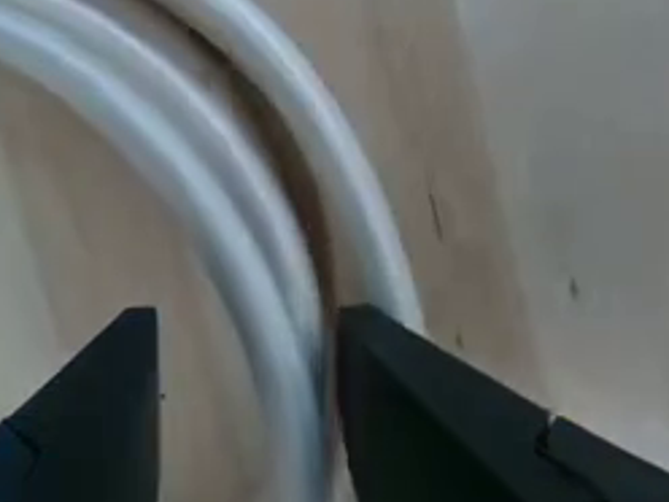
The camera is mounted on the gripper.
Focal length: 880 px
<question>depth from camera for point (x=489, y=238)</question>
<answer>11.8 cm</answer>
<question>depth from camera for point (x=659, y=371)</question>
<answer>11.8 cm</answer>
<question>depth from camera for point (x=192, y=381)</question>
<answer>12.9 cm</answer>
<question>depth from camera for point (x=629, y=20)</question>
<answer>10.8 cm</answer>
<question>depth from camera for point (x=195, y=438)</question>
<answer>13.2 cm</answer>
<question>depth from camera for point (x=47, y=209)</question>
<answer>12.7 cm</answer>
